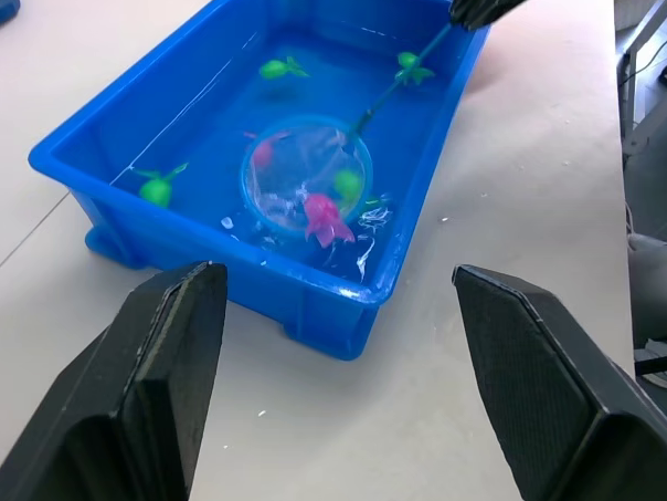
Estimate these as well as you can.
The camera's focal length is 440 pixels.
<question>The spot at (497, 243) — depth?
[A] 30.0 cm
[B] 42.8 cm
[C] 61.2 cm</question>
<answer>A</answer>
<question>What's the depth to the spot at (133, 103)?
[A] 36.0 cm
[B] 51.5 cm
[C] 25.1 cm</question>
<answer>C</answer>
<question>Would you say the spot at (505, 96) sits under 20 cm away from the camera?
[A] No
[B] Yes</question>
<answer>A</answer>
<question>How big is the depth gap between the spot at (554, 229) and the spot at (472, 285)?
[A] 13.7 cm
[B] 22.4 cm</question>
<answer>B</answer>
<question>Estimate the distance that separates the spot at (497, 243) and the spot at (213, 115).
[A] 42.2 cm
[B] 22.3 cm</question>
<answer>B</answer>
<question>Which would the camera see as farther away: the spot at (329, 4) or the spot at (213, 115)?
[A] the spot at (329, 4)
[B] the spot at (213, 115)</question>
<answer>A</answer>
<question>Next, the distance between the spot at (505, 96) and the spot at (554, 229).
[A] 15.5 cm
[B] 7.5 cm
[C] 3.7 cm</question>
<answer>A</answer>
